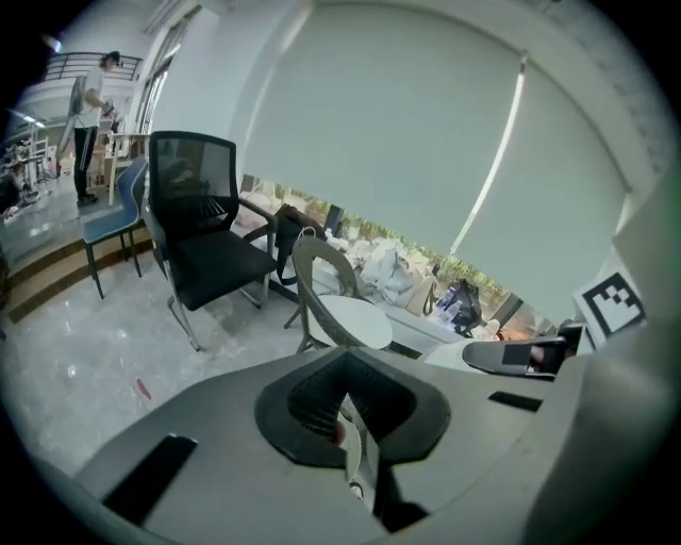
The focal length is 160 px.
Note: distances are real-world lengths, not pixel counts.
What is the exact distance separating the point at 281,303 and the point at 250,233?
1.741ft

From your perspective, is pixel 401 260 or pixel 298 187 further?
pixel 298 187

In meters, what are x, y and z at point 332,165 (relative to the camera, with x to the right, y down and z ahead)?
(-0.078, -0.673, 0.901)

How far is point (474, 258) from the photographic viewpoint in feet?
2.853

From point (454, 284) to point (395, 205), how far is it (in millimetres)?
692

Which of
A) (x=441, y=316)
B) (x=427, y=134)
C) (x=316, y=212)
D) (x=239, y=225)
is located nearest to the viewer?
(x=427, y=134)

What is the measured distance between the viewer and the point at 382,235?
143.5 cm

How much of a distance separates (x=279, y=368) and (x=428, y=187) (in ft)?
3.454

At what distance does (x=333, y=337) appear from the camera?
401mm

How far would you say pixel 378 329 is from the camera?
678 mm

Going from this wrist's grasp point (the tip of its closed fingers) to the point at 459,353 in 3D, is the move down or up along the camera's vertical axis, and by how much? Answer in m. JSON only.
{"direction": "down", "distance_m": 0.353}

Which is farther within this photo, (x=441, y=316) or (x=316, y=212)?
(x=316, y=212)

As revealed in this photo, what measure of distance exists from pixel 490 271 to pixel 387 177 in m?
0.915

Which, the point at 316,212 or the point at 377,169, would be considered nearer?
the point at 377,169

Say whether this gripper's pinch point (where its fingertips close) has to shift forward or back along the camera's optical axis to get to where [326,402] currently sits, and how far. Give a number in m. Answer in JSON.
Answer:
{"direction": "back", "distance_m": 0.030}

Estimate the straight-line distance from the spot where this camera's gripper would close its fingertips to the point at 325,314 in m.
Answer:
0.258

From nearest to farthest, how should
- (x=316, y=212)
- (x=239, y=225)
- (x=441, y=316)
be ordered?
(x=441, y=316) → (x=239, y=225) → (x=316, y=212)

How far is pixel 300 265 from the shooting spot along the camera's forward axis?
45.7cm

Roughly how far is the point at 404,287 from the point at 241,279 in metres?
0.793

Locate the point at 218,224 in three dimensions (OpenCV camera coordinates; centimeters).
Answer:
(-72.0, -27.4, 75.7)

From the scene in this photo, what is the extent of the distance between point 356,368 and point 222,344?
0.953 m

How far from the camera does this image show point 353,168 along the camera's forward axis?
879 millimetres

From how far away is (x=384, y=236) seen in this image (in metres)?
1.427

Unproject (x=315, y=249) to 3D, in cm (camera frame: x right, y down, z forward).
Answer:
(-12.4, -9.4, 66.4)

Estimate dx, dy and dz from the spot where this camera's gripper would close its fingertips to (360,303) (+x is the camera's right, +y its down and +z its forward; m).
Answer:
(0.070, 0.108, 0.687)

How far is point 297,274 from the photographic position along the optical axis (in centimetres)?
39.7

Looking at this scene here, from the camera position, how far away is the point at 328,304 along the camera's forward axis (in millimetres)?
728
